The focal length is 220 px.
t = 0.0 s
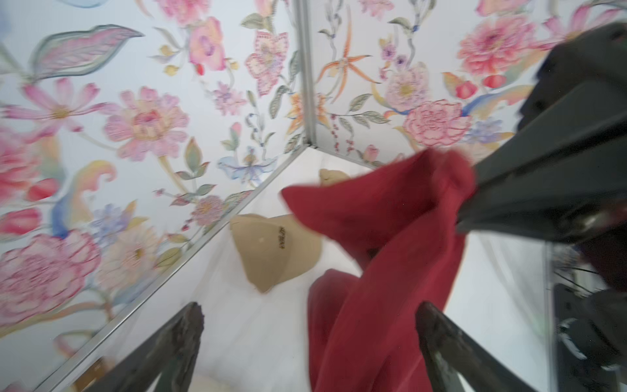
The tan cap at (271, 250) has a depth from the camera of forty-seven centimetres.
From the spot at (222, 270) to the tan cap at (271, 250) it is fifteen centimetres.
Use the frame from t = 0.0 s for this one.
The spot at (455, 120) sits fifty-eight centimetres from the camera.
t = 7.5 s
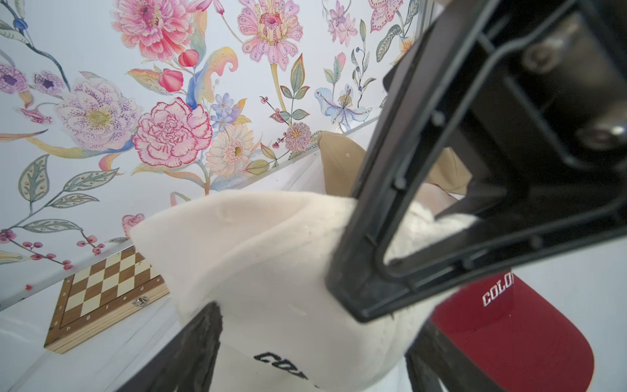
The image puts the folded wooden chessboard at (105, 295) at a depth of thirty-six centimetres.
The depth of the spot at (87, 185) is forty-two centimetres.
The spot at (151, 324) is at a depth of thirty-five centimetres.
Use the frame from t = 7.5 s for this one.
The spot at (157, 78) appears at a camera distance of forty-one centimetres.
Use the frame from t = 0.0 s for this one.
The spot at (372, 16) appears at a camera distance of fifty-six centimetres.
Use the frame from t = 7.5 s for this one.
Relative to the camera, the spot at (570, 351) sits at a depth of twenty-four centimetres.
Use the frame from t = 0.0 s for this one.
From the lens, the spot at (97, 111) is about thirty-seven centimetres away.
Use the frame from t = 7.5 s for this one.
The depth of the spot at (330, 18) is fifty-four centimetres.
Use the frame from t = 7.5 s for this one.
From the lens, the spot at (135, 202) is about forty-eight centimetres away.
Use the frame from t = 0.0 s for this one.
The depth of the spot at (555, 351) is thirty-eight centimetres.
